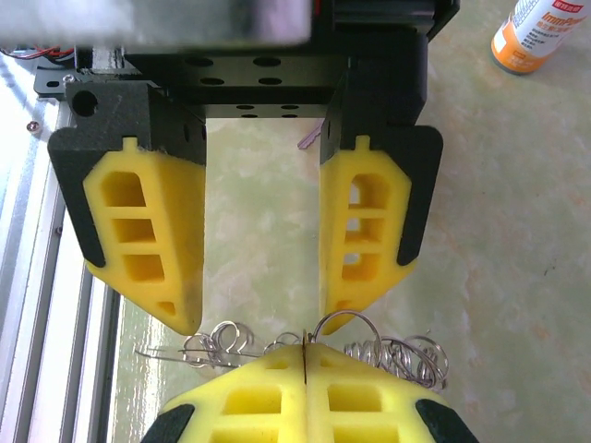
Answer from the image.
[request] how far between the spot at (121, 344) and the worktop near (516, 231)
Give it in inches.
[reply] about 12.6 inches
[request] Please tell me the depth of the worktop near (516, 231) as seen from the camera. Give it in inches.
[reply] about 11.6 inches
[request] Quick one: depth of the spot at (356, 175) in inches?
[reply] about 3.6 inches
[request] Report the depth value at the spot at (563, 264). Give it in inches.
[reply] about 11.3 inches
[request] Identify the one closer to the camera: the spot at (299, 137) or the spot at (211, 316).
[reply] the spot at (211, 316)
